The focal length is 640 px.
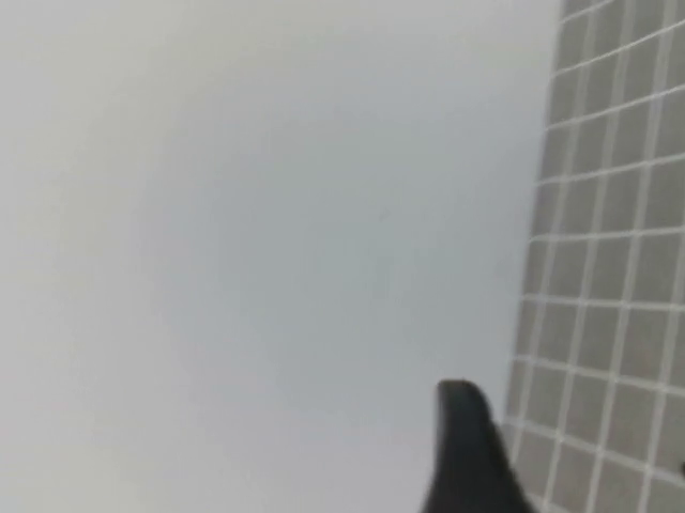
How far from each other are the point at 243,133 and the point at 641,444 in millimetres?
322

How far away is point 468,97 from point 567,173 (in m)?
0.10

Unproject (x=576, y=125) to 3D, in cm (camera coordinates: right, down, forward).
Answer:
(18.9, -11.2, 51.9)

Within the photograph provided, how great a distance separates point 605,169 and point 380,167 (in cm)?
17.8

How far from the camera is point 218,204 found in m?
0.43

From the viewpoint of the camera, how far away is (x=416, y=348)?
0.48 metres

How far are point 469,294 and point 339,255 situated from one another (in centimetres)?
10.9

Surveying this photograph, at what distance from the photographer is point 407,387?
1.556 feet

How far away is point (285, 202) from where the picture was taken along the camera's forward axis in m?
0.44

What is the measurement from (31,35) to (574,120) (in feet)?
1.29

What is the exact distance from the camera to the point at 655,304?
42.4 centimetres

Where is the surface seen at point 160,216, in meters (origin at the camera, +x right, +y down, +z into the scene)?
(-0.113, -0.031, 0.412)

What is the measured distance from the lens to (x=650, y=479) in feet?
1.28

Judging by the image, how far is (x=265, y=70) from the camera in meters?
0.44

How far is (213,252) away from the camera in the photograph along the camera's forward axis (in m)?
0.42

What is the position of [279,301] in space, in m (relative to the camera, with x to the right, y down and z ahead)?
(-0.040, 0.025, 0.443)

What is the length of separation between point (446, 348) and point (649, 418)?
14.1 centimetres

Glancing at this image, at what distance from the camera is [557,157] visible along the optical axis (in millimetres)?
519
